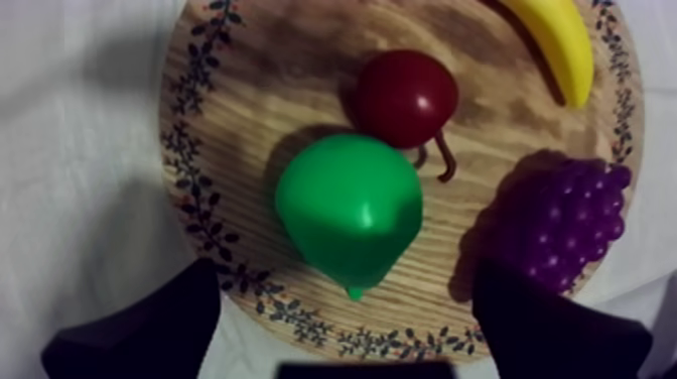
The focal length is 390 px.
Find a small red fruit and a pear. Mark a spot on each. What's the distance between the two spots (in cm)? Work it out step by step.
Small red fruit: at (406, 99), depth ≈ 16.9 cm
Pear: at (350, 207), depth ≈ 16.1 cm
Gap across the image ≈ 5.4 cm
Depth gap = 16.9 − 16.1 = 0.8 cm
Distance = √(gap across the image² + depth gap²) = √(5.4² + 0.8²) = 5.5 cm
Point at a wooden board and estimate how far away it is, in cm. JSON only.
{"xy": [190, 151], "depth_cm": 19.9}
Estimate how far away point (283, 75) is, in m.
0.203
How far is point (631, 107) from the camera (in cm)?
22.1
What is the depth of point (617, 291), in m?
0.268
